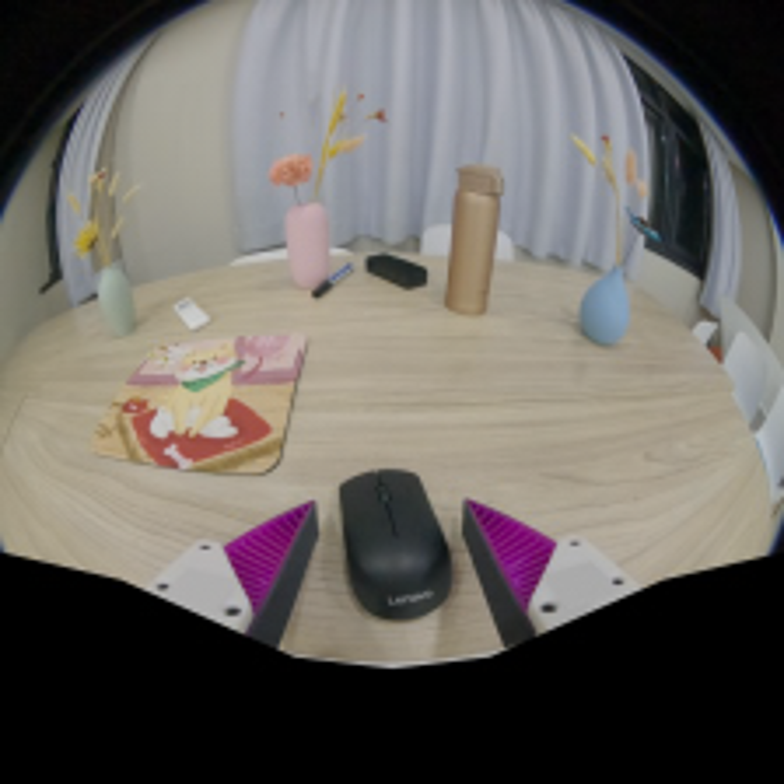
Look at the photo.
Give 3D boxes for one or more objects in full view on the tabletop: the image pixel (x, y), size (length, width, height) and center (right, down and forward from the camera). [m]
black computer mouse: [397, 551], [0.101, 0.055, 0.036], [0.000, 0.089, 0.169] m

